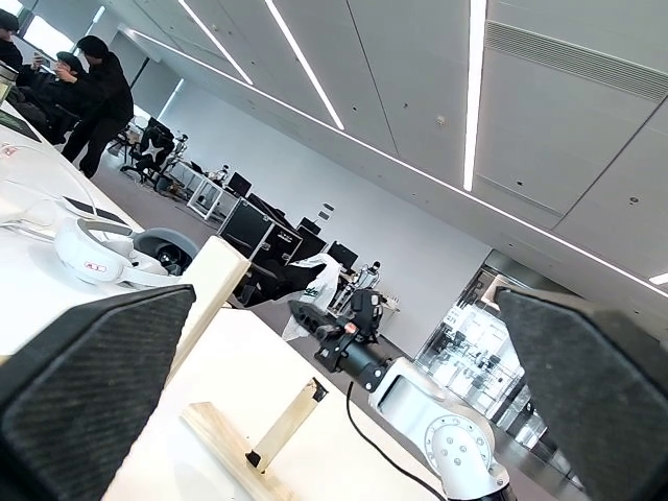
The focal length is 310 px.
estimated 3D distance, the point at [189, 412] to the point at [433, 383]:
304 mm
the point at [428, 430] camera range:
292 mm
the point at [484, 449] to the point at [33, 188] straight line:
1030 mm
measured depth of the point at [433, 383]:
316 mm
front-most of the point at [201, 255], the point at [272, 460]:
The point at [201, 255]
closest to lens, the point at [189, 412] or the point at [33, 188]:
The point at [189, 412]
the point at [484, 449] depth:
267 mm
